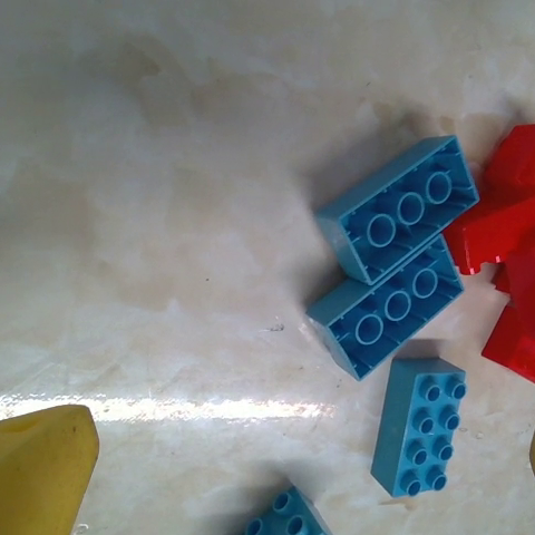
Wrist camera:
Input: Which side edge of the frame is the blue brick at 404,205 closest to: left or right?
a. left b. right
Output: b
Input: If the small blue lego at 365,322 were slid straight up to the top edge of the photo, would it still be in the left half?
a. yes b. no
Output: b
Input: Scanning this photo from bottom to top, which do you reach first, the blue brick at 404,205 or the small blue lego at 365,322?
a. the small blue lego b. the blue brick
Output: a
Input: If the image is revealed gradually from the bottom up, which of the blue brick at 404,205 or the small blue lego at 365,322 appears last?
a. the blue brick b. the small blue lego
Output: a
